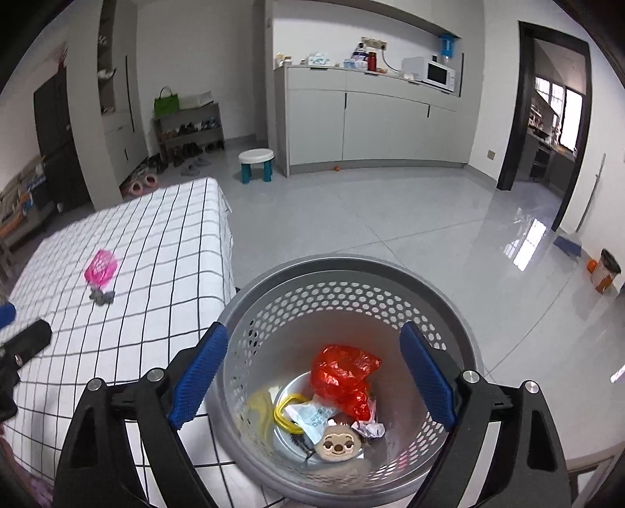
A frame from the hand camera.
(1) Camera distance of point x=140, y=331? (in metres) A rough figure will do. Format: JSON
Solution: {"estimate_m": 0.22}
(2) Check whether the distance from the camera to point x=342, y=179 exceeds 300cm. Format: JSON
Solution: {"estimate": false}
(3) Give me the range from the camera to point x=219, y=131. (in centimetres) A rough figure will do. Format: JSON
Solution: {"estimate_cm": 238}
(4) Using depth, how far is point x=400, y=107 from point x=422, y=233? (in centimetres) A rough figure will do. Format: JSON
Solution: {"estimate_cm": 116}
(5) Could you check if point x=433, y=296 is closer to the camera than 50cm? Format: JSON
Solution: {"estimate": true}
